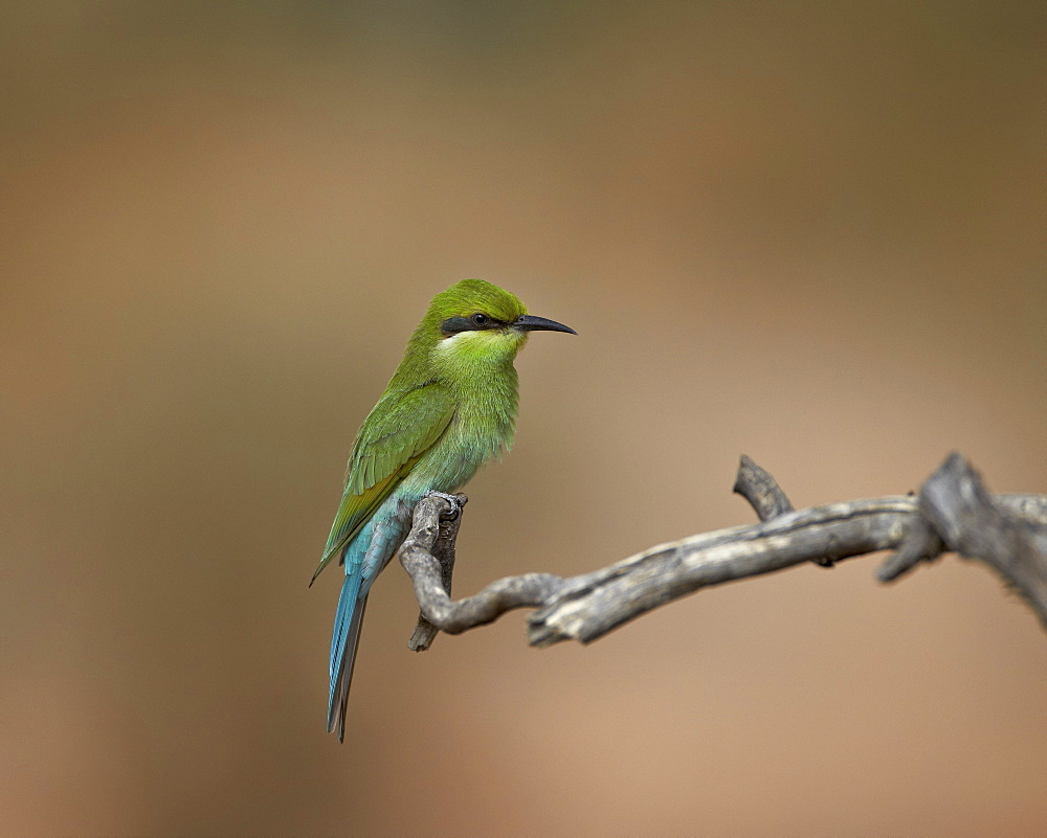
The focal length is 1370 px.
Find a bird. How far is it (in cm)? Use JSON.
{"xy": [422, 443], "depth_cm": 52.7}
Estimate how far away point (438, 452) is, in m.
0.532
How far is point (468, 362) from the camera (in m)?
0.536
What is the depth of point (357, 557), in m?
0.538
